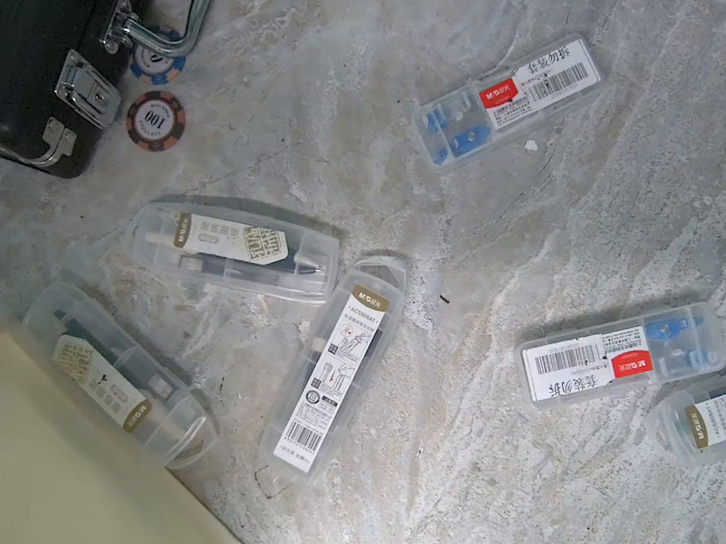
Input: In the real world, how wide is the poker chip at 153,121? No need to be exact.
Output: 4 cm.
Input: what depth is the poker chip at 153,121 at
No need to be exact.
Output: 32 cm.
